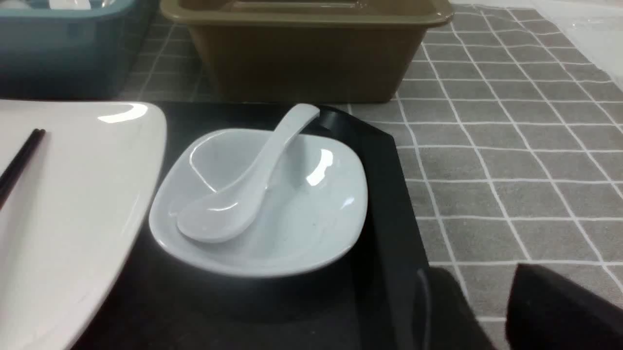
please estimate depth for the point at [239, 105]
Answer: 379 mm.
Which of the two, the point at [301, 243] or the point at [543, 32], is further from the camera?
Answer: The point at [543, 32].
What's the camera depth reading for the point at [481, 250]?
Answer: 287 mm.
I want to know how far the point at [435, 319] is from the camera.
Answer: 89 mm.
